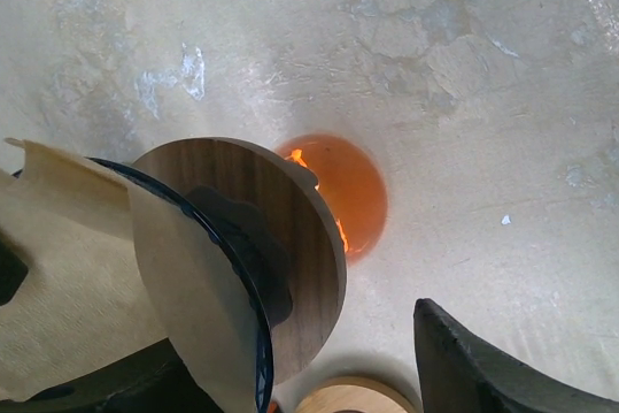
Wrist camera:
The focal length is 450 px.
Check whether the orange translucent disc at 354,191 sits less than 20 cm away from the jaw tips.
yes
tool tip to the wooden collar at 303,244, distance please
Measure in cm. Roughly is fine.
about 2 cm
